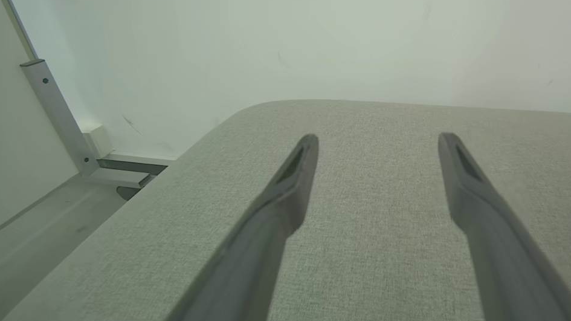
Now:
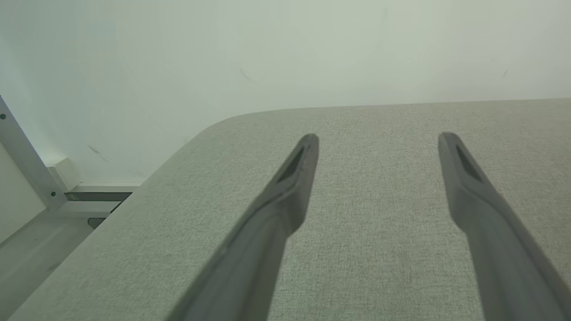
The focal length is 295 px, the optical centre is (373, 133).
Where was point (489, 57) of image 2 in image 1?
[537, 63]
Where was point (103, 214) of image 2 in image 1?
[131, 184]
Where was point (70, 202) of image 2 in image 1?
[101, 169]
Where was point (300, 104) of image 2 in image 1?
[332, 95]
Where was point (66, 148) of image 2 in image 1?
[102, 116]
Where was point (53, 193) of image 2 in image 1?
[86, 158]
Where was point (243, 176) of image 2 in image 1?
[274, 168]
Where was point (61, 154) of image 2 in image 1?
[97, 121]
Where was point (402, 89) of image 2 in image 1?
[439, 89]
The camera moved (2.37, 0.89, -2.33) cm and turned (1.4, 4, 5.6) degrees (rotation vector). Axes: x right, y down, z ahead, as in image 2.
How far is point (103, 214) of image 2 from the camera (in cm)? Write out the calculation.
Match in image 1: (131, 184)
Lens distortion: too large to triangulate
Depth ≈ 76.7 cm
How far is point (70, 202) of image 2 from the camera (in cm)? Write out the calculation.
Match in image 1: (101, 169)
Lens distortion: too large to triangulate
Depth ≈ 80.0 cm
